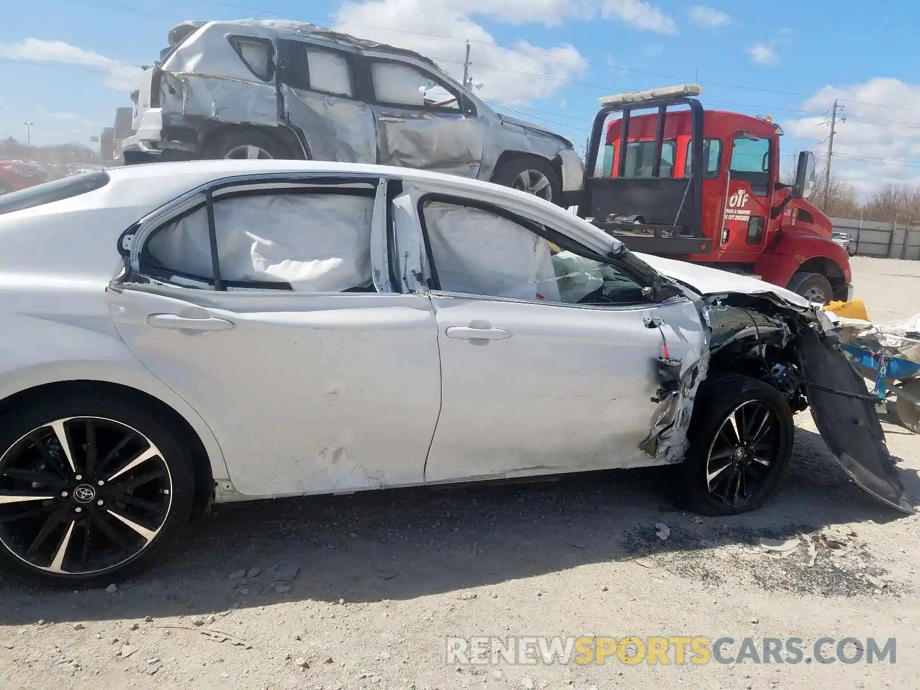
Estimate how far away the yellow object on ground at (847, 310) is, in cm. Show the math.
Endpoints: (823, 307), (867, 312)
Physical span ≈ 36.7 cm
Apparent span = √((867 − 823)² + (312 − 307)²) = 44 px
Focal length ≈ 710 px
Depth = focal length × physical span / apparent span = 710 × 36.7 / 44 = 592.2 cm
